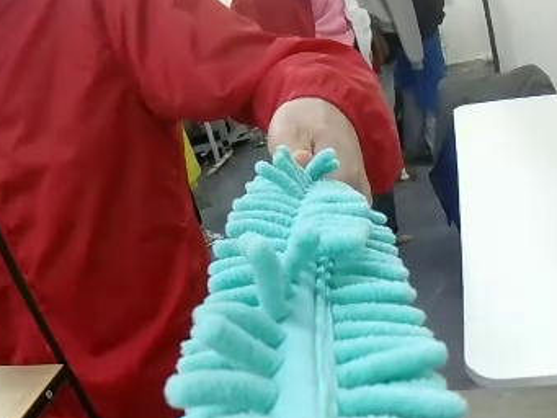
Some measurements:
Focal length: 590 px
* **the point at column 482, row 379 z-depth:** 0.590 metres
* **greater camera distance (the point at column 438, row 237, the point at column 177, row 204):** the point at column 438, row 237
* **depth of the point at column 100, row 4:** 0.614 metres
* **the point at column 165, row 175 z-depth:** 0.699 metres
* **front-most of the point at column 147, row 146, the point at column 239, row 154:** the point at column 147, row 146
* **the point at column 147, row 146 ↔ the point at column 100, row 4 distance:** 0.175 metres
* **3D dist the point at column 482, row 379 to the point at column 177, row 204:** 0.412 metres
